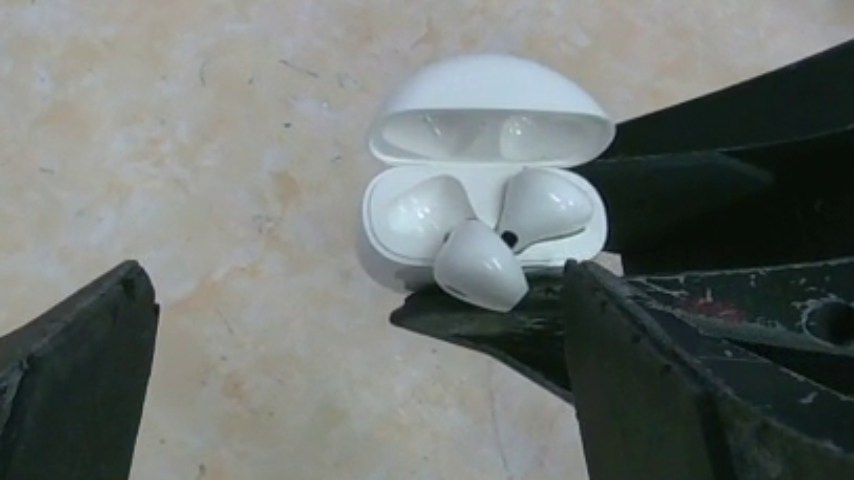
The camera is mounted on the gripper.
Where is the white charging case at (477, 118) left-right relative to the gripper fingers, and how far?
Looks like 0.021 m to the right.
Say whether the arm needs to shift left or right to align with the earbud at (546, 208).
Right, as far as I can tell.
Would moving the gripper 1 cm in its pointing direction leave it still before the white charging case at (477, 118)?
yes
